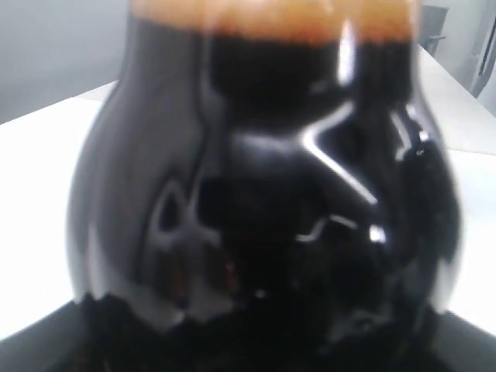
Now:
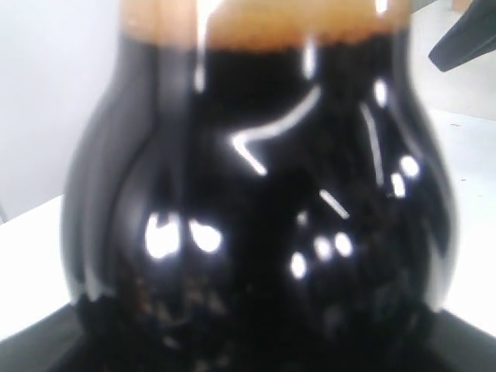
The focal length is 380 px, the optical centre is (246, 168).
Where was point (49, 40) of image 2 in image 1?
out of view
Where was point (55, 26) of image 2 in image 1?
out of view
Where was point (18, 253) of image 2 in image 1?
out of view
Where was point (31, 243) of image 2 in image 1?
out of view
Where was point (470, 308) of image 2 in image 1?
out of view
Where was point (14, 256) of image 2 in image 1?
out of view
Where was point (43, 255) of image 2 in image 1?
out of view
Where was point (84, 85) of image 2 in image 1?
out of view
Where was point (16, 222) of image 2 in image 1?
out of view
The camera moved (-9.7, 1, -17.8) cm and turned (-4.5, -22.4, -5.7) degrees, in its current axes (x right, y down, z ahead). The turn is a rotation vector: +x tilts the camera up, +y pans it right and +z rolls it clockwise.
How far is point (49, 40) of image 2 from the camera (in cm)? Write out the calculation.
In image 1: out of view, so can't triangulate
Depth by eye ≈ 70.2 cm
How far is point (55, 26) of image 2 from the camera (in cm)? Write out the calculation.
In image 1: out of view, so can't triangulate
Depth by eye ≈ 69.7 cm
